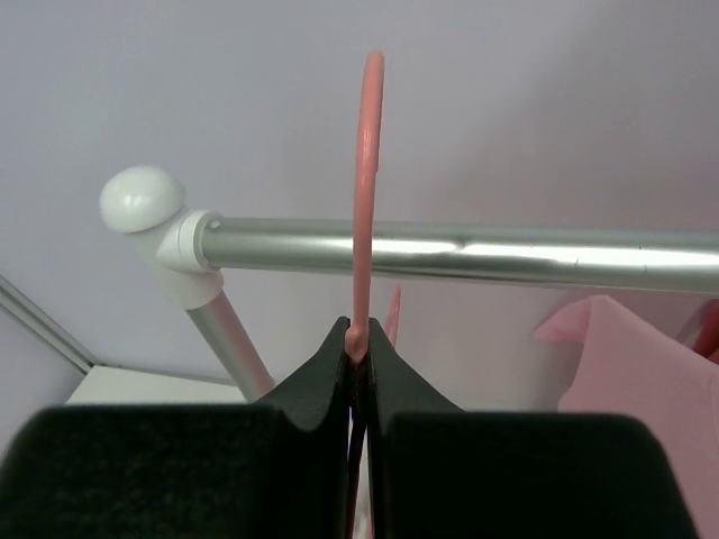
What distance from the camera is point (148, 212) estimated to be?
0.157 metres

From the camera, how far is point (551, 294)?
432mm

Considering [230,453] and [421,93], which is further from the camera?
[421,93]

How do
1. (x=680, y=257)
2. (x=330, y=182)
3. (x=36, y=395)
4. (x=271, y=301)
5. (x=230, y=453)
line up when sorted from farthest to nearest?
(x=36, y=395)
(x=271, y=301)
(x=330, y=182)
(x=680, y=257)
(x=230, y=453)

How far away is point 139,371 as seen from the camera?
825 millimetres

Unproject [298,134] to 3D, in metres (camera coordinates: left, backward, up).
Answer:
(0.055, -0.366, 0.116)

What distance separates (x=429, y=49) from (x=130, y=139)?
0.296 meters

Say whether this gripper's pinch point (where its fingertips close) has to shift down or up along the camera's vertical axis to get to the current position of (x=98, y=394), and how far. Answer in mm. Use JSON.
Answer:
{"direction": "down", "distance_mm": 210}

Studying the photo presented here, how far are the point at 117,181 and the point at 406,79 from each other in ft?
0.729

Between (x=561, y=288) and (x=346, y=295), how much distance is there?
386 millimetres

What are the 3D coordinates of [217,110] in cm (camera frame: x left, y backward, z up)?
(12.5, -37.0, 13.7)

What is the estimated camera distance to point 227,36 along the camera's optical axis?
12.70 inches

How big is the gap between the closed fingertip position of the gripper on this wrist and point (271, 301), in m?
0.423

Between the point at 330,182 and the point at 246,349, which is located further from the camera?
the point at 330,182

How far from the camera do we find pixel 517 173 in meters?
0.344

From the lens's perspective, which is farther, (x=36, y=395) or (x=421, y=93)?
(x=36, y=395)

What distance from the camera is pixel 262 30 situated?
1.029 ft

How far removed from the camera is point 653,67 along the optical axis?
10.65 inches

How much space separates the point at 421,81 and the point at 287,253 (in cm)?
21.4

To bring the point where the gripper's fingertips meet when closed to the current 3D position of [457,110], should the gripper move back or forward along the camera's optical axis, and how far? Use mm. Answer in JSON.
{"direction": "forward", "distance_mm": 170}

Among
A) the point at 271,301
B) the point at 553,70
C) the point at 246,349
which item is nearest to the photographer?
the point at 246,349

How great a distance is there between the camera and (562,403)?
1.669ft

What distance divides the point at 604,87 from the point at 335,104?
18.9 centimetres

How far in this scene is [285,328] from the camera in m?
0.594

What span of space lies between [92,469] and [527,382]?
57.9 centimetres

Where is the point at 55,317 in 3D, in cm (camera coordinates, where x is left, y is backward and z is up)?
(54.3, -76.3, -7.9)

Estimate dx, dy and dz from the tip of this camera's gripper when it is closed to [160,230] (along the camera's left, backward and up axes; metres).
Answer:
(0.074, -0.011, 0.032)
